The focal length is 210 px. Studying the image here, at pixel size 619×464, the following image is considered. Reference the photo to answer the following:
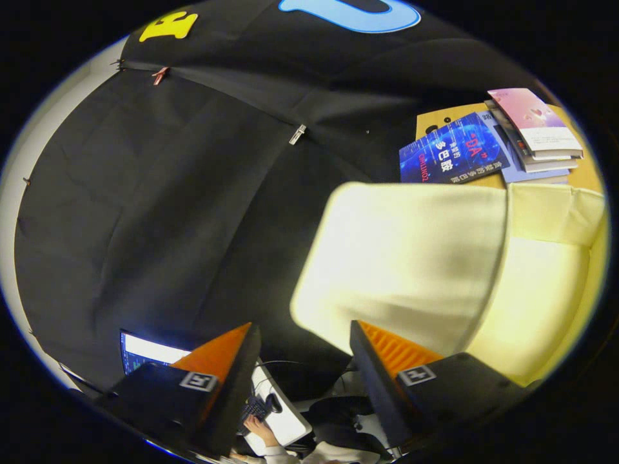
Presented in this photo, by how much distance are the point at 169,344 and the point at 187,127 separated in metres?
0.889

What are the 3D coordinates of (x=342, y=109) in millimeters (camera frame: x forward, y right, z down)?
(650, 122, -516)

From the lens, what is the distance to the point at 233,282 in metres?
0.651

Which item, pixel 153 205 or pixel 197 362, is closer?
pixel 197 362

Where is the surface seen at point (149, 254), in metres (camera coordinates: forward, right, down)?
(0.527, -0.505, 0.075)

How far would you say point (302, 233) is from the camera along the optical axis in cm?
75.7

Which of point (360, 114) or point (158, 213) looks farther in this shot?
point (360, 114)

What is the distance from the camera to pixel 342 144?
2.530ft

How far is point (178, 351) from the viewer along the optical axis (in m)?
0.489

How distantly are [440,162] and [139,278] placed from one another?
91.8cm

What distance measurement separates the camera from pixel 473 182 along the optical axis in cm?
32.6

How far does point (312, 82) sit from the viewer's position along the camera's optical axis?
560 mm

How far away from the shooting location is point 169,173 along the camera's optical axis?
552 millimetres

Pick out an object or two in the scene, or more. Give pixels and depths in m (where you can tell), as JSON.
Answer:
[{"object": "table", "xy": [434, 119], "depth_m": 0.495}, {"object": "storage box", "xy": [414, 264]}]

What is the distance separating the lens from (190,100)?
0.548 metres

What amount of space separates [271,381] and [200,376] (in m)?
0.571

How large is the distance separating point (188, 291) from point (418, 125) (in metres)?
0.988

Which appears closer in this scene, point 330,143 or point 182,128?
point 182,128
